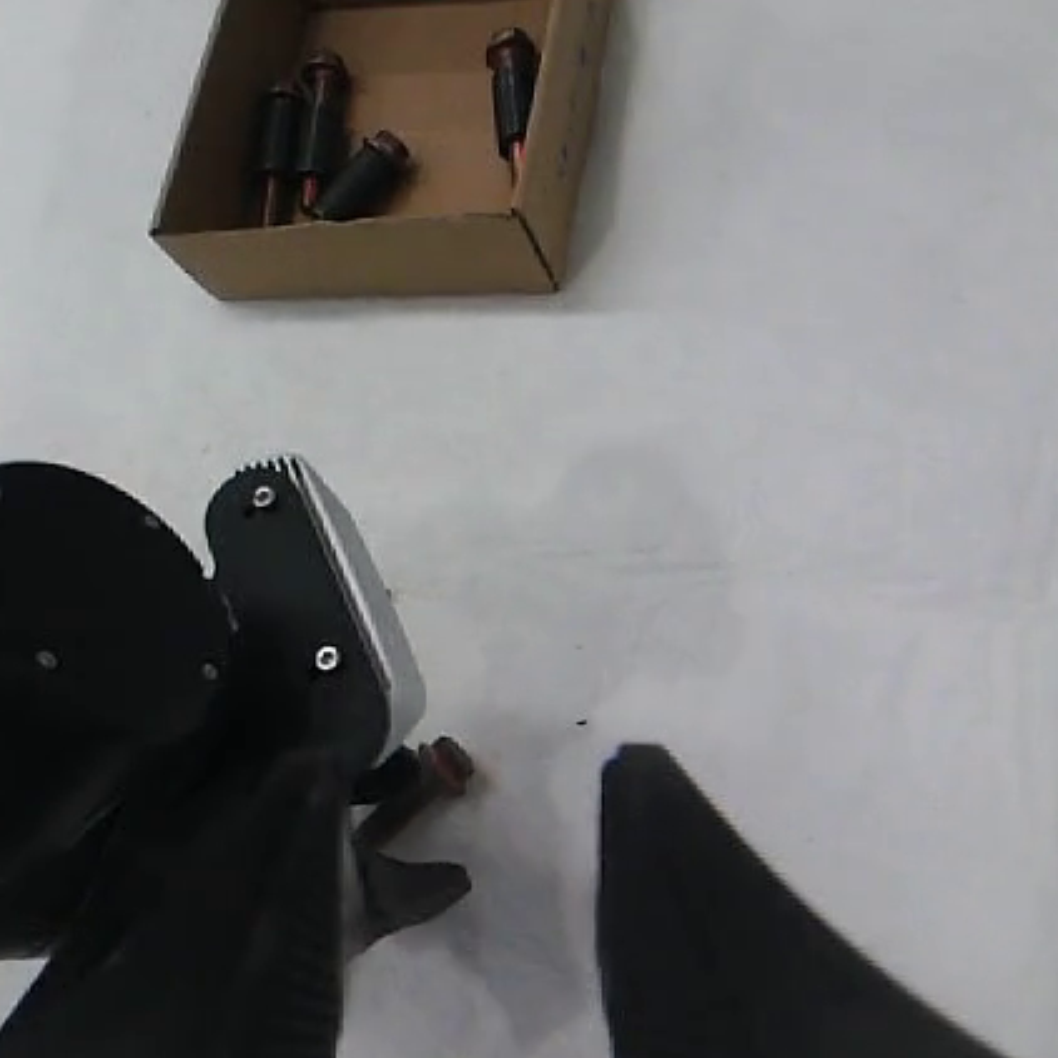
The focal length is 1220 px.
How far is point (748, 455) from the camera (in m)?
0.40
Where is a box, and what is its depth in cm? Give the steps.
Position in the image: (359, 259)
Opposite edges: (189, 104), (595, 104)
Size in pixels = 595 - 189 = 406 px
Actual size ~ 15.6 cm
Depth = focal length * actual size / size in pixels = 1220 * 15.6 / 406 = 46.9 cm
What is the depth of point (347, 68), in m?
0.52
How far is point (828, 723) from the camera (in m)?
0.36
